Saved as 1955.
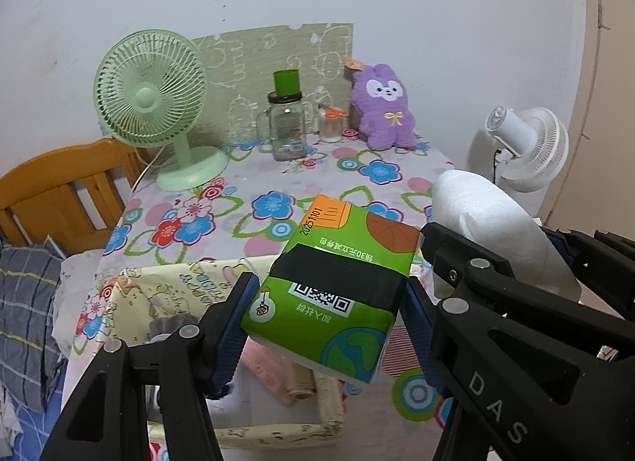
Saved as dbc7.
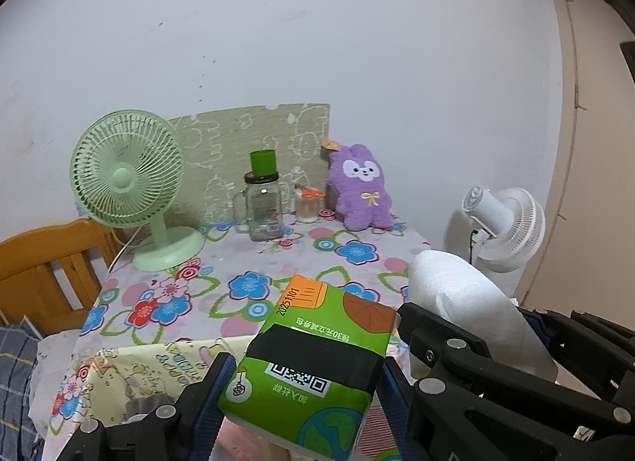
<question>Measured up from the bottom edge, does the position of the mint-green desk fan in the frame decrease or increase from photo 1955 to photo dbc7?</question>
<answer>decrease</answer>
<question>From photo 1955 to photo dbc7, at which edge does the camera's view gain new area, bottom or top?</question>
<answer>top</answer>
